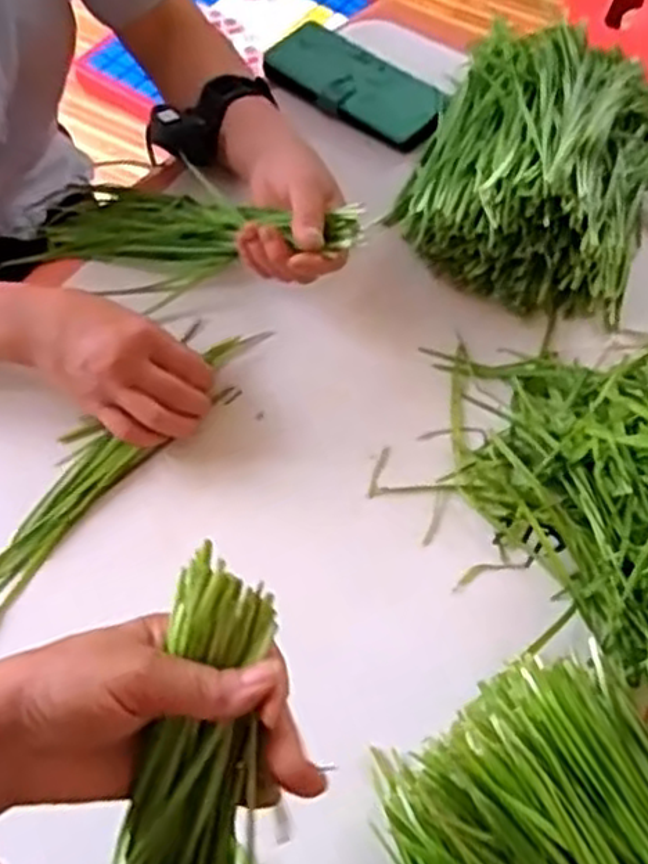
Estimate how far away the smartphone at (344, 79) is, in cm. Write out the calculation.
Edges: (276, 43), (434, 131)
True size parallel to the image plane ≈ 16.1 cm
Apparent size = √((434 - 276)² + (131 - 43)²) = 181 px
Focal length ≈ 880 px
Depth = focal length · true size / apparent size = 880 · 16.1 / 181 = 78.3 cm
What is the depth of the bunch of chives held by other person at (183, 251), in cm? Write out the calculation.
Edges: (44, 226), (348, 251)
True size parallel to the image plane ≈ 22.6 cm
Apparent size = √((348 - 44)² + (251 - 226)²) = 305 px
Depth = focal length · true size / apparent size = 880 · 22.6 / 305 = 65.2 cm
